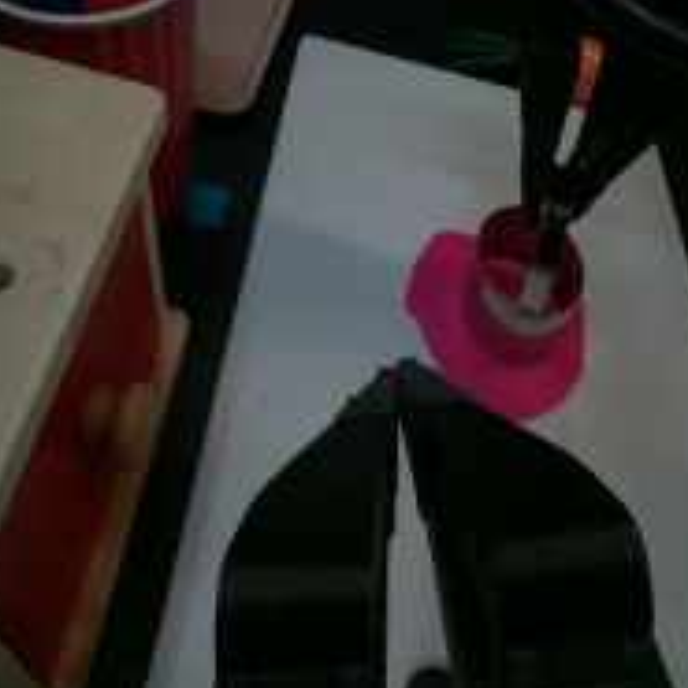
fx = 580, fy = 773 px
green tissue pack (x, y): Not in frame
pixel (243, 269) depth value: 0.316 m
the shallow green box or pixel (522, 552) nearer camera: Not in this picture
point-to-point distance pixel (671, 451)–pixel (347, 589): 0.277 m
